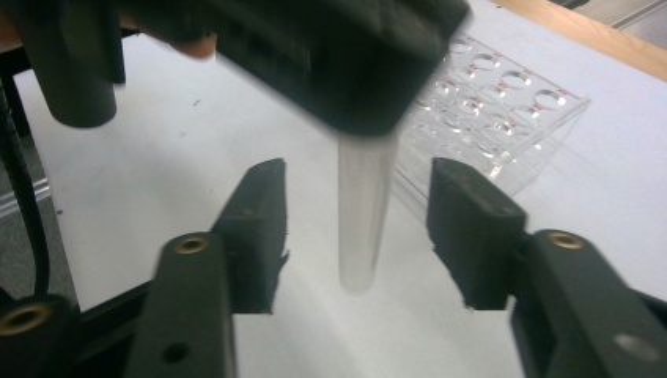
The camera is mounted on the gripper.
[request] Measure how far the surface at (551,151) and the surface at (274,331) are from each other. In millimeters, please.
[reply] About 246 mm apart.
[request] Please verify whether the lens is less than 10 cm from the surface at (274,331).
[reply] no
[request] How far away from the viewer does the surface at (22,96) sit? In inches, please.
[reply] It's about 12.7 in away.
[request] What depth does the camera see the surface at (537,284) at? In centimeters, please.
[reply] It's about 6.9 cm away.
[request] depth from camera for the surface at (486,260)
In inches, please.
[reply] Maybe 3.2 in.
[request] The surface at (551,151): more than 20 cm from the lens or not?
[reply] yes
